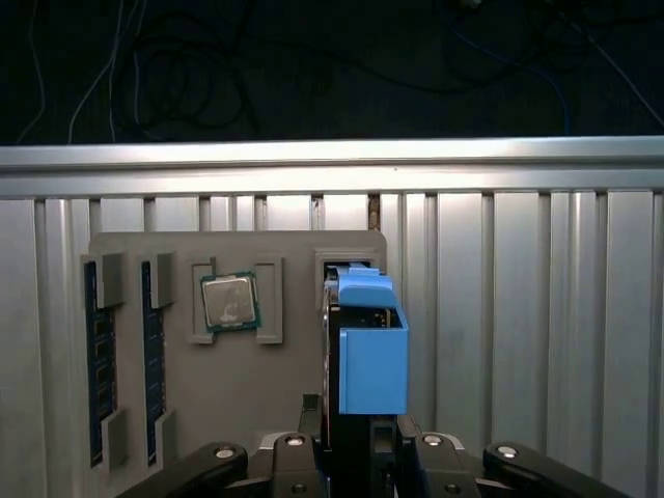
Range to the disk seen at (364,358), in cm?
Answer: The distance between the lens and the disk seen at (364,358) is 11.9 cm.
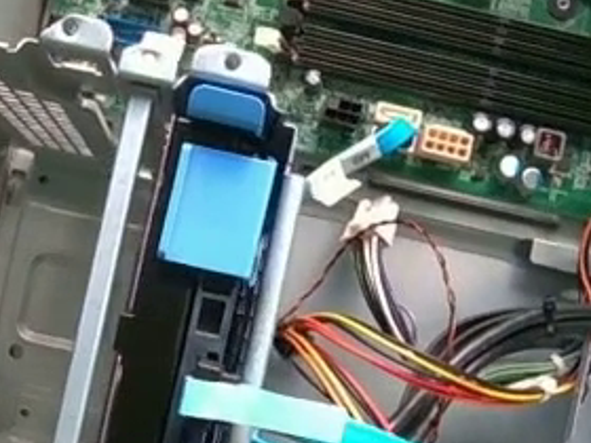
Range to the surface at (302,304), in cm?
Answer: The distance between the lens and the surface at (302,304) is 33.2 cm.
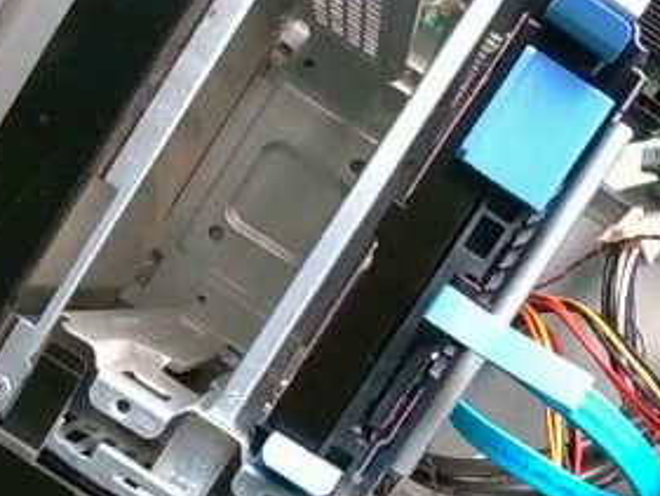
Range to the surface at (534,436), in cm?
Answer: The distance between the lens and the surface at (534,436) is 33.4 cm.
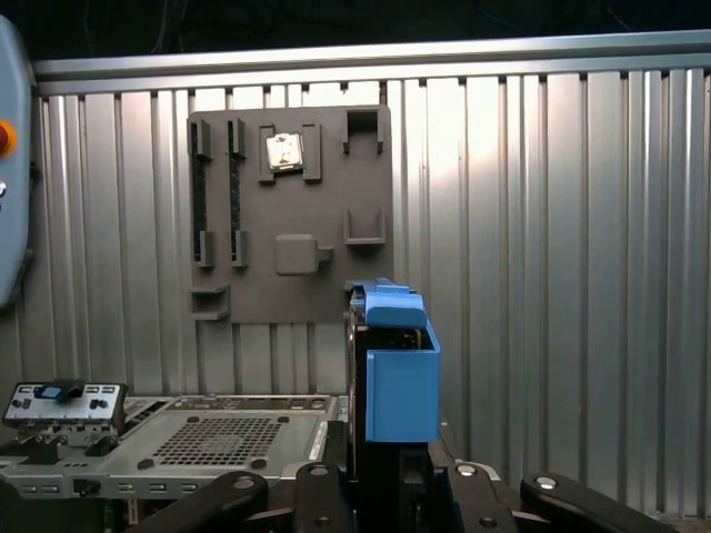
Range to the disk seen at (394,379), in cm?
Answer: The distance between the lens and the disk seen at (394,379) is 11.1 cm.
